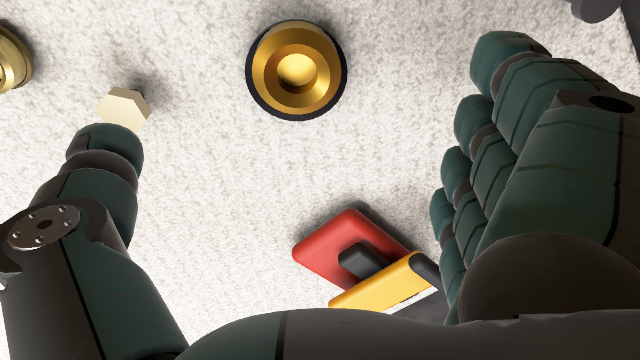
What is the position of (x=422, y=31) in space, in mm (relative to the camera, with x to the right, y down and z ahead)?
(81, -118, 277)

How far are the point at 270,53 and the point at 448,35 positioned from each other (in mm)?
144

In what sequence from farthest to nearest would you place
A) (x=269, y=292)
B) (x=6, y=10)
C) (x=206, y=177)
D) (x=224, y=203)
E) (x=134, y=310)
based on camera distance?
(x=269, y=292) > (x=224, y=203) > (x=206, y=177) > (x=6, y=10) > (x=134, y=310)

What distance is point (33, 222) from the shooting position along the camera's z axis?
10.3 cm

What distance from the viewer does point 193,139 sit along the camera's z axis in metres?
0.326

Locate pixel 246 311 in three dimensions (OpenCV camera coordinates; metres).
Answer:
(-0.108, 0.194, 0.514)

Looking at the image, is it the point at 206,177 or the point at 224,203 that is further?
the point at 224,203

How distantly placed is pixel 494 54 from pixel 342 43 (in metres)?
0.167

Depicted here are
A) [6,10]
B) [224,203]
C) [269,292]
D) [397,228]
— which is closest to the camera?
[6,10]

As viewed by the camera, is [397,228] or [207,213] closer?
[207,213]

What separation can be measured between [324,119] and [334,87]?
2.07 inches

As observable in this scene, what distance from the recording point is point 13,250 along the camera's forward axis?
96 millimetres

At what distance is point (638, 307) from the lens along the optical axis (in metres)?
0.043

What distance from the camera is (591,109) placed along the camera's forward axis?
8.1 cm

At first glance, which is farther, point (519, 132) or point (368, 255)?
point (368, 255)

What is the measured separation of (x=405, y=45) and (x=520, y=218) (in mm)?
256

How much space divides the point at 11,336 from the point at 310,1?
25.3 cm

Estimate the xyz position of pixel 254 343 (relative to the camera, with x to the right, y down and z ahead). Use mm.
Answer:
(-6, 16, 33)

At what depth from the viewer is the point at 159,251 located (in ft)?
1.379

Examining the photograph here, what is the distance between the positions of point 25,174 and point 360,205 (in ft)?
1.110

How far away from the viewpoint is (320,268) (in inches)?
16.15

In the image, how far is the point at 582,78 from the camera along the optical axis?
9.9cm

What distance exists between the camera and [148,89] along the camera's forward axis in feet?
0.961
